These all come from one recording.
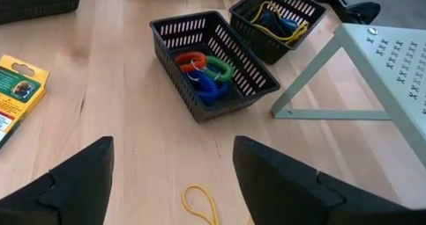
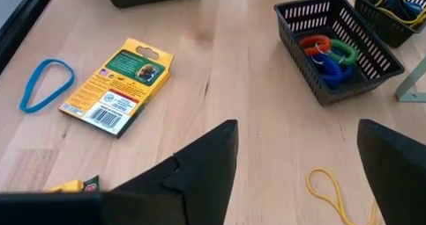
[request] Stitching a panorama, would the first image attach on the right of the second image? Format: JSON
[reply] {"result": "yes"}
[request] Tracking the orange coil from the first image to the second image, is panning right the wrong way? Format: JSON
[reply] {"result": "no"}
